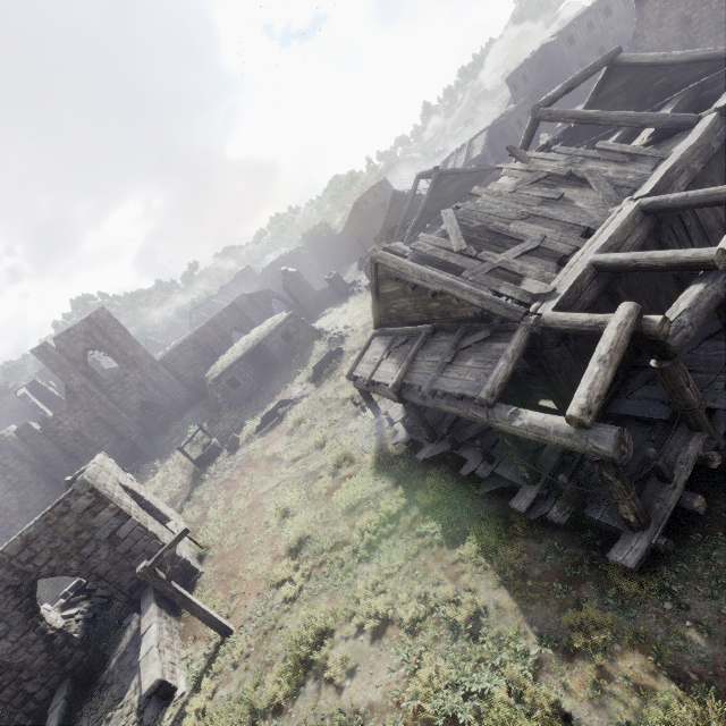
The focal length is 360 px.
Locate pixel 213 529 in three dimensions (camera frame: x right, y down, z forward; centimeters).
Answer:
(-695, 774, 1691)

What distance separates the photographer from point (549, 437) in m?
7.01

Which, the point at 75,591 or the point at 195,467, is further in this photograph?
the point at 195,467

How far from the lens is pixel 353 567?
34.9ft

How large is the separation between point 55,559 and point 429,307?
15.0m

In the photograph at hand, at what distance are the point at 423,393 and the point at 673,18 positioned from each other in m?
36.3

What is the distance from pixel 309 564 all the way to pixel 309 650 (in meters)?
3.73

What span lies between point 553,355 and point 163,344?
60573 millimetres

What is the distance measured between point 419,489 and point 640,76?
61.9ft

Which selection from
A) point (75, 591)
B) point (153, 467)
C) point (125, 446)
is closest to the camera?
point (75, 591)

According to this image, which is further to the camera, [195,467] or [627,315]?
[195,467]

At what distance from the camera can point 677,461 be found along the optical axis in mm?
7105

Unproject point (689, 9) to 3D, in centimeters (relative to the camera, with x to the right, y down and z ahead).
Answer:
(2277, -2467, 2534)

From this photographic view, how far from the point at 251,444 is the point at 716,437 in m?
20.3

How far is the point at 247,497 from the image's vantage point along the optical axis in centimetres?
1728

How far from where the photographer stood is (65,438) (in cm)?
2856

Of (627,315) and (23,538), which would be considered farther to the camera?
(23,538)

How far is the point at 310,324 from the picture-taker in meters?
30.0

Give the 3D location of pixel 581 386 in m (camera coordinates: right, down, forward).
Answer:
(3.94, 0.42, 6.55)

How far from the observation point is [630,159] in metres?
11.2

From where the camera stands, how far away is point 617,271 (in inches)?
341

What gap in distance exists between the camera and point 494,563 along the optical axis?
323 inches

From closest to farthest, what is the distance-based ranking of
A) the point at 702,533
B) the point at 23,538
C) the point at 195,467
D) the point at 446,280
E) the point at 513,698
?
1. the point at 513,698
2. the point at 702,533
3. the point at 446,280
4. the point at 23,538
5. the point at 195,467
